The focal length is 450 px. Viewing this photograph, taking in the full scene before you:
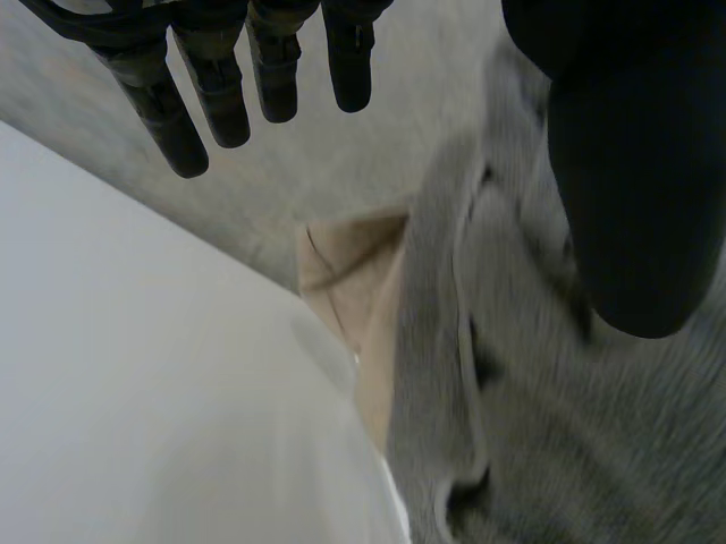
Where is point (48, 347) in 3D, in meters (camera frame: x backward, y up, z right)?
(-0.319, -0.052, -0.228)

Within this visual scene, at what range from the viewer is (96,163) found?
1.624 feet

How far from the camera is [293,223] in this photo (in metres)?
0.56

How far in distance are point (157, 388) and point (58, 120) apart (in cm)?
32.9

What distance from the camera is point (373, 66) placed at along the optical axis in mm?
512

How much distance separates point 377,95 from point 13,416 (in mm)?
454

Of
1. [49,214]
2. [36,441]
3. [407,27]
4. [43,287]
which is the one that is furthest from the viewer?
[407,27]

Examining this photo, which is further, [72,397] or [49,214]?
[49,214]

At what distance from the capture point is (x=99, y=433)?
0.30 meters

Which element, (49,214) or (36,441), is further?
(49,214)

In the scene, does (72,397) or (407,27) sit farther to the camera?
(407,27)

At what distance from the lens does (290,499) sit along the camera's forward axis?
14.03 inches

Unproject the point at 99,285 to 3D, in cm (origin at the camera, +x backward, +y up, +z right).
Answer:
(-39.0, -0.8, -23.3)

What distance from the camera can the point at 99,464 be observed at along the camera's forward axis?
11.24 inches

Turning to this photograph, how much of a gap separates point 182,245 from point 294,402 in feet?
0.75

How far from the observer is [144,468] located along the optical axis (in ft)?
0.99

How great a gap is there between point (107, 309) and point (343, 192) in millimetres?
295

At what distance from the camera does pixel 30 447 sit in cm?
26.7

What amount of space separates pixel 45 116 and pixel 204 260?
222 mm

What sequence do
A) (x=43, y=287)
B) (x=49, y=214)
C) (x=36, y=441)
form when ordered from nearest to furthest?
(x=36, y=441) → (x=43, y=287) → (x=49, y=214)

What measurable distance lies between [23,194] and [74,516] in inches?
11.96

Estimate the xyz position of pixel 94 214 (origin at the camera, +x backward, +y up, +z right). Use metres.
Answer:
(-0.452, 0.063, -0.276)

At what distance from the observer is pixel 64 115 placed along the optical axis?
473mm
